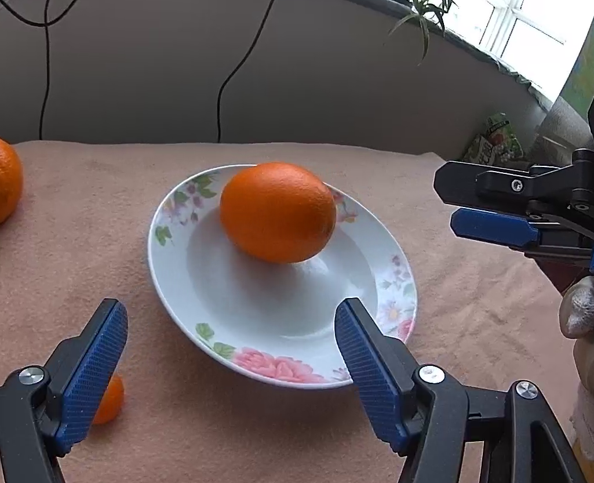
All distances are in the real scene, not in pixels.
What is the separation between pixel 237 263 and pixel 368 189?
19.7cm

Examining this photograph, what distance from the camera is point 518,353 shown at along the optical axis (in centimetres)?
27.7

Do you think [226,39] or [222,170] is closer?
[222,170]

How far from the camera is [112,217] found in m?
0.227

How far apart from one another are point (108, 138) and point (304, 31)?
11.95 inches

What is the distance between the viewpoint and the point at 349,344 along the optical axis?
4.37 inches

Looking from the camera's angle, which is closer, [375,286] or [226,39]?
[375,286]

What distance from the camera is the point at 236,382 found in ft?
0.597

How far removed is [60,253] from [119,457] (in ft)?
0.438

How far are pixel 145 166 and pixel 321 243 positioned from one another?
167 millimetres

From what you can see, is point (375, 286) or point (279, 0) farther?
point (279, 0)

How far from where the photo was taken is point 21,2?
9.03 inches

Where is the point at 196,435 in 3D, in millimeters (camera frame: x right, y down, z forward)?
(-45, 97, 153)

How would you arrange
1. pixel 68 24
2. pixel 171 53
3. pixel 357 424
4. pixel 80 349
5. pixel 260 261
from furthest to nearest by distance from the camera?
1. pixel 171 53
2. pixel 68 24
3. pixel 260 261
4. pixel 357 424
5. pixel 80 349

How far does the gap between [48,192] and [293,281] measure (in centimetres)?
19.3

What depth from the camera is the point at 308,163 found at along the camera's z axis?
37.1 centimetres

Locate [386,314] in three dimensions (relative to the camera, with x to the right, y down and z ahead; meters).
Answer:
(0.061, 0.048, 0.229)

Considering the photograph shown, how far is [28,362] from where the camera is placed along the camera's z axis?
0.139 m

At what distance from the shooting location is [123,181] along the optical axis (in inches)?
10.03

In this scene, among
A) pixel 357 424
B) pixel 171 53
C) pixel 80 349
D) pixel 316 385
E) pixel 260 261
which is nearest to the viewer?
pixel 80 349

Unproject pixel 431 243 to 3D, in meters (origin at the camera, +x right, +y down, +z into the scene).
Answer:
(0.139, 0.004, 0.350)

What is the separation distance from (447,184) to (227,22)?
14.11 inches

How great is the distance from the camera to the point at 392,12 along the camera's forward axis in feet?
1.528
